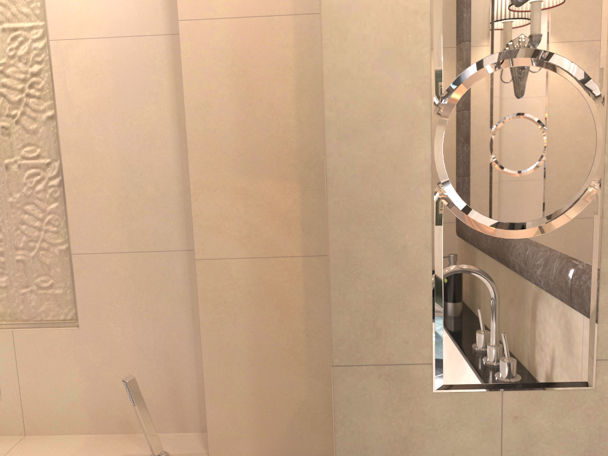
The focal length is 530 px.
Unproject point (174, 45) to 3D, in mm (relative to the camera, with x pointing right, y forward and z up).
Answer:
(-378, 1536, 533)

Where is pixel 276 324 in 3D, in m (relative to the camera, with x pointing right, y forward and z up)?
(-0.08, 1.49, -0.27)

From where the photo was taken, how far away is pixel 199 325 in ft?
5.43

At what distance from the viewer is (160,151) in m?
1.58

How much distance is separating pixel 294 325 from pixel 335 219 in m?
0.86

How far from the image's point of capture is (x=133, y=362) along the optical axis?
168 centimetres

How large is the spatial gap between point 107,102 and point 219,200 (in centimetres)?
48

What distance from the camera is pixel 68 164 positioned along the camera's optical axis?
1.60 meters

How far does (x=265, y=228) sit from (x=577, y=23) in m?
0.96

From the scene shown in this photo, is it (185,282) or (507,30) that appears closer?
(507,30)

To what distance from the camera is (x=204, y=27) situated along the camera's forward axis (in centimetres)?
138

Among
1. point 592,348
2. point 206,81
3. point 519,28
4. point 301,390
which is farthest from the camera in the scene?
point 301,390

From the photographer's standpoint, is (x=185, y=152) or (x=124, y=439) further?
(x=124, y=439)

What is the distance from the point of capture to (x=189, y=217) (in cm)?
161

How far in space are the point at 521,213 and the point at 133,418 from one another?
1476mm

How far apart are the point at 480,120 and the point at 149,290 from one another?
1.26 m

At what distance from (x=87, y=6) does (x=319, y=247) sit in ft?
3.19

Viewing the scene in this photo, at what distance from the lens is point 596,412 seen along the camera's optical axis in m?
0.70

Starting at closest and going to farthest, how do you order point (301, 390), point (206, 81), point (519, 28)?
point (519, 28) → point (206, 81) → point (301, 390)

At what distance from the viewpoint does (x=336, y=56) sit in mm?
646

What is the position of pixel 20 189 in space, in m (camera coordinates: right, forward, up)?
(-0.88, 1.64, 0.12)

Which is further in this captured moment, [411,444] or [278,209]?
[278,209]

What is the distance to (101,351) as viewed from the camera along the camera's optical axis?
1679 millimetres
